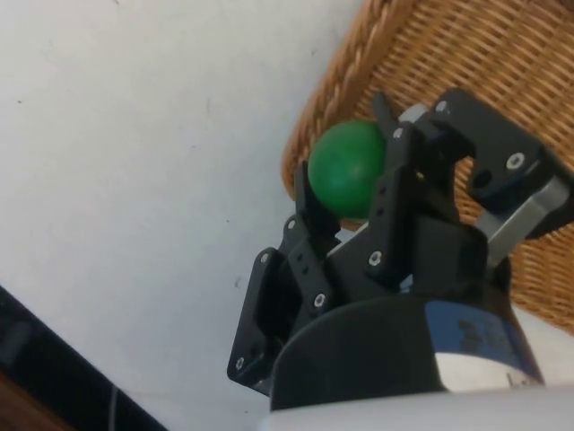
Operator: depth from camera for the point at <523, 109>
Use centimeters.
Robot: ~33.1 centimeters
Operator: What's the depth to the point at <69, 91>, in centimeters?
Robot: ~38.1 centimeters
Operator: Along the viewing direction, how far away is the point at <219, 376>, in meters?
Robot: ~0.584 meters
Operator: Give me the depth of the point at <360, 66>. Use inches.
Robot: ~10.9 inches
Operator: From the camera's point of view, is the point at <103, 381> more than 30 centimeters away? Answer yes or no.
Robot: Yes
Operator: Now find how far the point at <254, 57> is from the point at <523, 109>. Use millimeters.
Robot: ~168 millimeters
